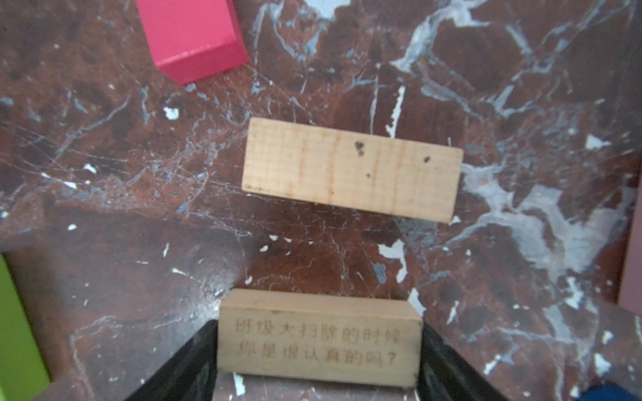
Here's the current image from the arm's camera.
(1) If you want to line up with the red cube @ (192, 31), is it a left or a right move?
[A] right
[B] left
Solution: [B] left
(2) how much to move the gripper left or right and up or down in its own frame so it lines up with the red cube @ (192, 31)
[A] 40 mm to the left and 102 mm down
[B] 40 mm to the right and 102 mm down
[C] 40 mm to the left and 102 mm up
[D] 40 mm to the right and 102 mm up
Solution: [C] 40 mm to the left and 102 mm up
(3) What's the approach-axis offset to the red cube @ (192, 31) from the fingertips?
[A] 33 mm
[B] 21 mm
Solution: [A] 33 mm
